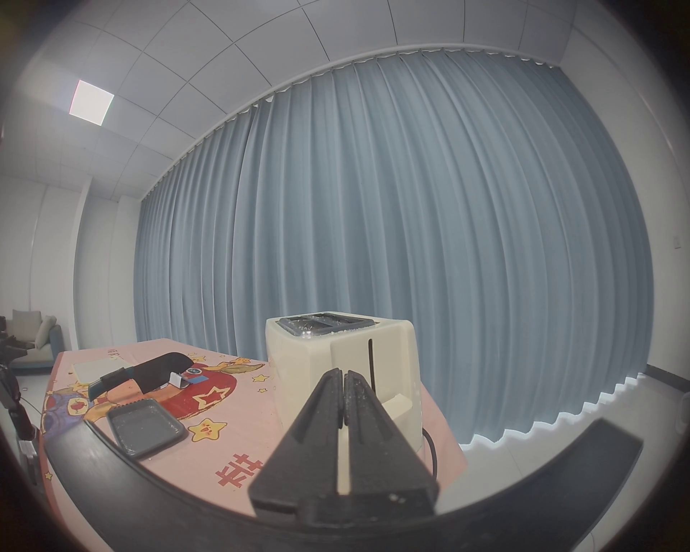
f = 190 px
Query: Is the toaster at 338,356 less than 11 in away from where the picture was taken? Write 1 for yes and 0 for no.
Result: 1
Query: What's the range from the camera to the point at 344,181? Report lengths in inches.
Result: 38.9
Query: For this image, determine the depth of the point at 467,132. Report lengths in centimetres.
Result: 77.6
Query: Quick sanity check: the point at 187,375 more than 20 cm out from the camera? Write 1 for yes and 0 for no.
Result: 1
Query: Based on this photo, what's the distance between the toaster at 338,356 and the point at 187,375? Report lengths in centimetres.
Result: 50.2
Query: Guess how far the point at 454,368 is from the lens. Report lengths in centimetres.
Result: 78.9
